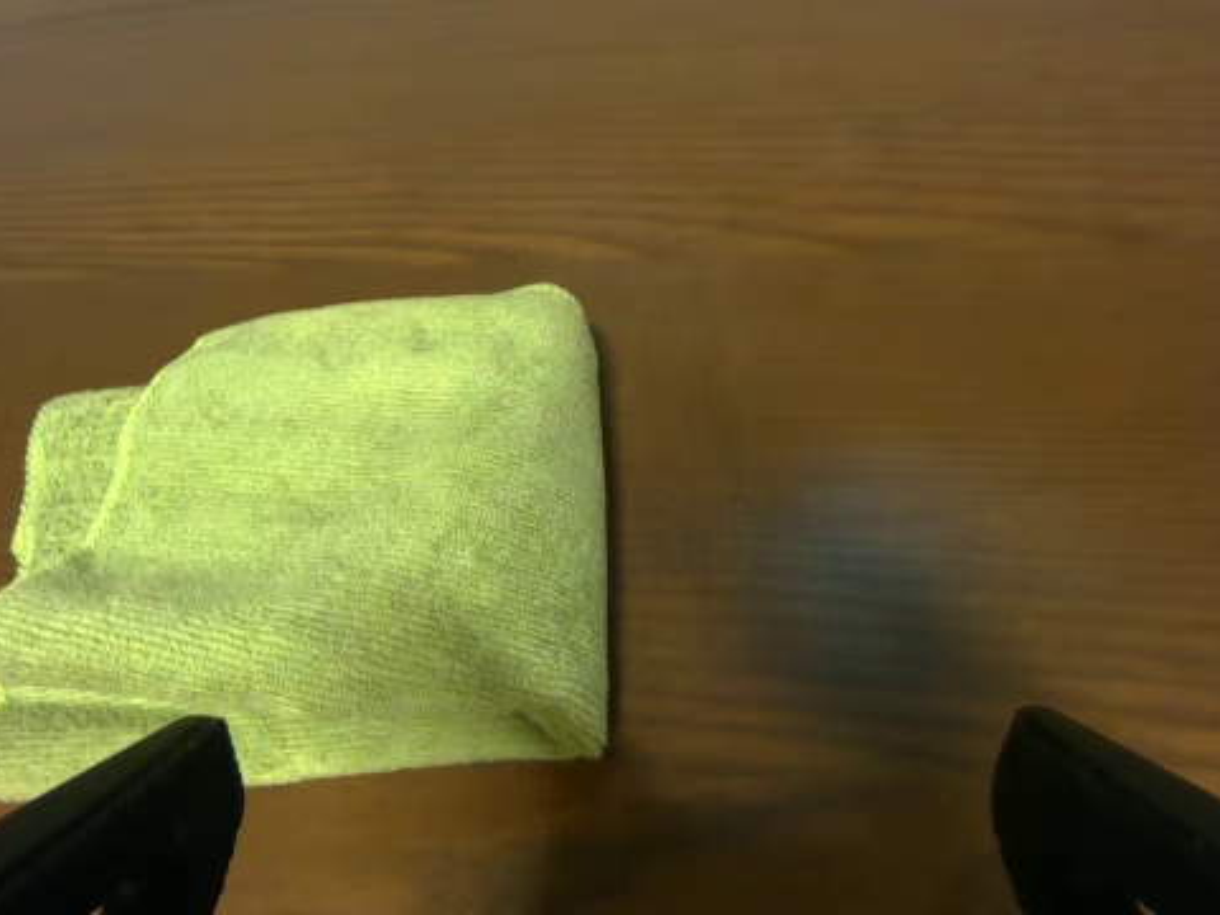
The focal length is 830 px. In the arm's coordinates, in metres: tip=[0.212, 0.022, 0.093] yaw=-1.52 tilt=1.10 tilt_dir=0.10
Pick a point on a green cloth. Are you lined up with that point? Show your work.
Green cloth: at (331, 550)
Where the gripper would land, going straight down: (639, 896)
Error right in the image ≈ -0.067 m
Error up in the image ≈ 0.065 m
Image right, in the arm's axes = (cos(yaw), sin(yaw)) = (cos(-1.52), sin(-1.52)) = (0.051, -0.999)
Image up, in the arm's axes = (-sin(yaw), cos(yaw)) = (0.999, 0.051)
Move = error right · image right + error up · image up = -0.067 · (0.051, -0.999) + 0.065 · (0.999, 0.051) = (0.062, 0.070) m
Target = tip + move = (0.212, 0.022) + (0.062, 0.070) = (0.274, 0.092) m
Length of the move = √(0.062² + 0.070²) = 0.094 m
Lined up (within 0.02 m)? 0.094 ≥ 0.02, so no
